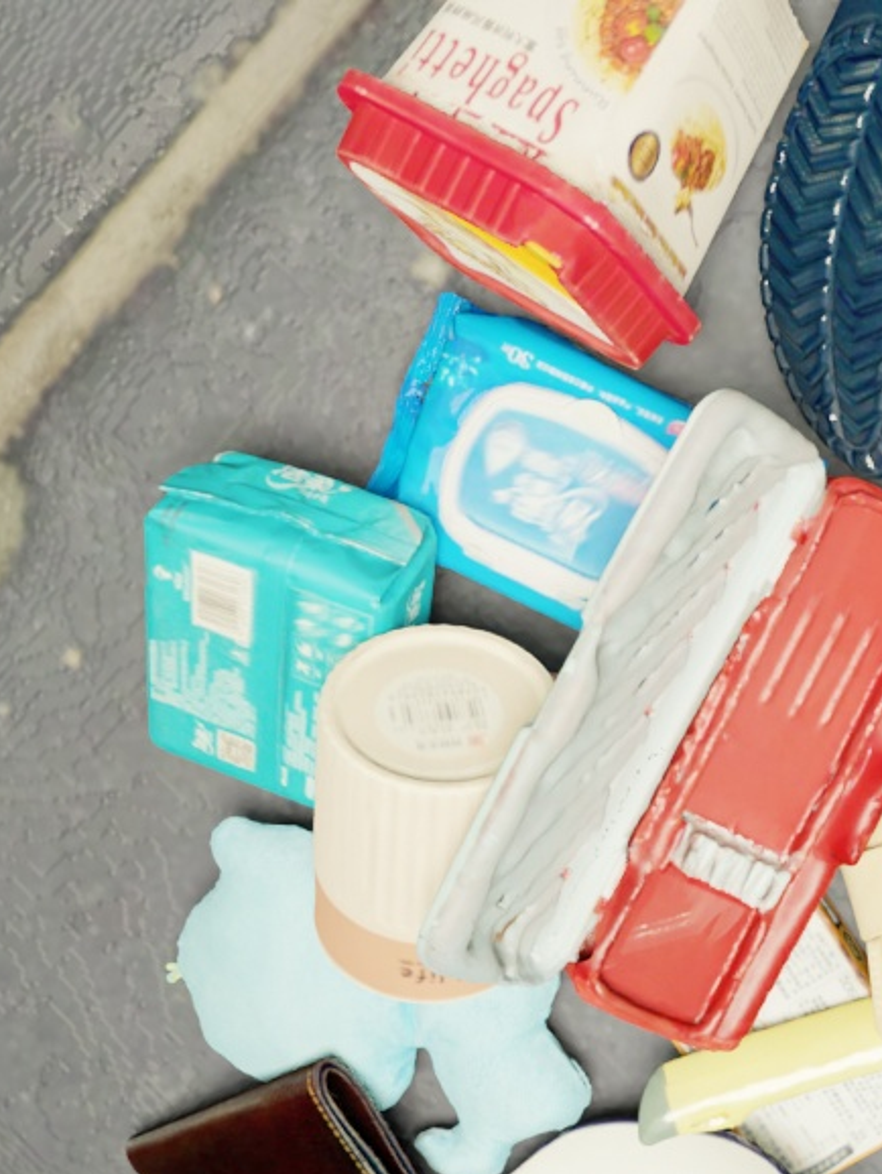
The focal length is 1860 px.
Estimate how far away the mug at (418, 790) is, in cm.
64.1
